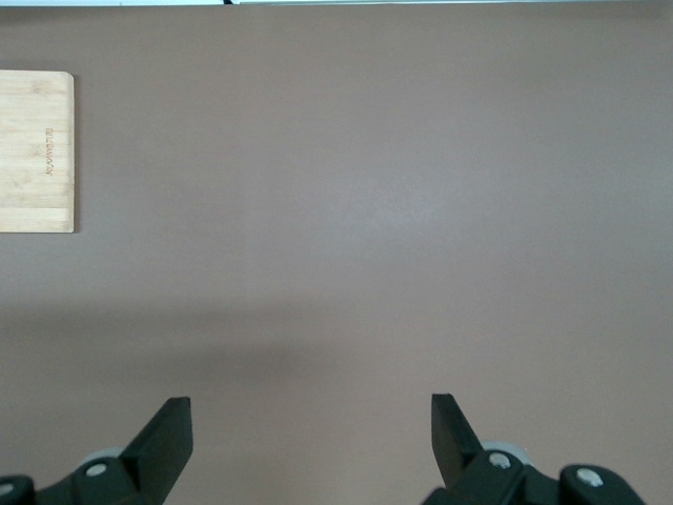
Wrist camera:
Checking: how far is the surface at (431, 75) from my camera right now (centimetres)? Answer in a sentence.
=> The range from the camera to the surface at (431, 75) is 62.2 cm.
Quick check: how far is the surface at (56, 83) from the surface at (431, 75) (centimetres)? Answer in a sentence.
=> The distance of the surface at (56, 83) from the surface at (431, 75) is about 56.2 cm.
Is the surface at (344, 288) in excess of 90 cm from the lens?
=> no
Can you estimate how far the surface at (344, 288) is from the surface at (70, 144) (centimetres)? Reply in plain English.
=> Straight-line distance, the surface at (70, 144) to the surface at (344, 288): 46.5 cm.
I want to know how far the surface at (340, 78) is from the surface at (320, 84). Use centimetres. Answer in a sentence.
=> The actual distance between the surface at (340, 78) and the surface at (320, 84) is close to 3.2 cm.
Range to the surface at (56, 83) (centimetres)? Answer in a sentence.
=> Relative to the camera, the surface at (56, 83) sits at a depth of 59.7 cm.
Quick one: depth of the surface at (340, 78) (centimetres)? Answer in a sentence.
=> The camera sees the surface at (340, 78) at a depth of 62.0 cm.
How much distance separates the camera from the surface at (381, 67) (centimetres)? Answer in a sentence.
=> Judging by eye, the surface at (381, 67) is 62.1 cm from the camera.
